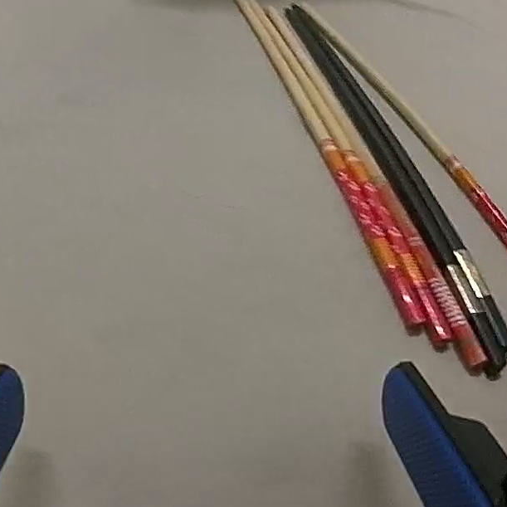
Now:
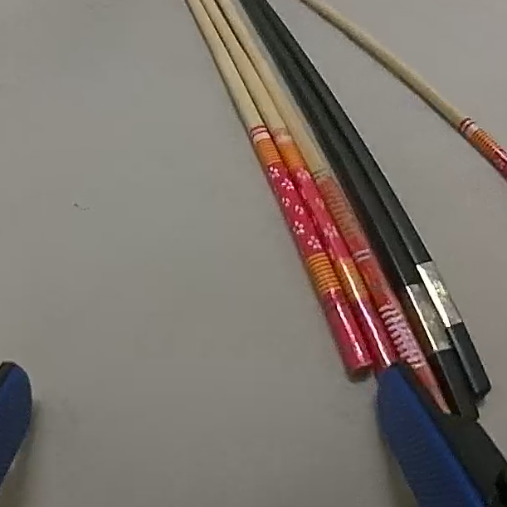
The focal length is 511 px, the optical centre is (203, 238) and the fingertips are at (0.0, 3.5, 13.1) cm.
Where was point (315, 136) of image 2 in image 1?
[371, 151]
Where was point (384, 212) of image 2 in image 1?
[428, 211]
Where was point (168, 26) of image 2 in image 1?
[235, 54]
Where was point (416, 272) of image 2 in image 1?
[454, 257]
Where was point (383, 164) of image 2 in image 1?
[424, 176]
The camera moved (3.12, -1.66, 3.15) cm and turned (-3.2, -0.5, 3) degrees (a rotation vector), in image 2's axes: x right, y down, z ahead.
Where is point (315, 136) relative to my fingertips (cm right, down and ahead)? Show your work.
Match in image 1: (371, 151)
Lens distortion: too large to triangulate
Estimated depth ≈ 17.0 cm
Right of the camera = (x - centre x) · depth / focal length = (315 - 203) · 17.0 / 511 = 3.7 cm
Down from the camera = (y - centre y) · depth / focal length = (136 - 238) · 17.0 / 511 = -3.4 cm
From the fingertips = (right, down, depth) - fingertips = (3.7, -3.4, 17.0) - (0.0, 3.5, 13.1) = (3.7, -6.9, 3.9) cm
Is that point where the fingertips would close? no
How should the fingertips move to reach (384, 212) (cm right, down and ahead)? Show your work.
Match in image 1: (428, 211)
Lens distortion: too large to triangulate
Estimated depth ≈ 14.5 cm
Right of the camera ≈ 5.4 cm
Down from the camera ≈ -0.8 cm
From the fingertips = (right, down, depth) - fingertips = (5.4, -0.8, 14.5) - (0.0, 3.5, 13.1) = (5.4, -4.3, 1.4) cm
Is that point where the fingertips would close? no
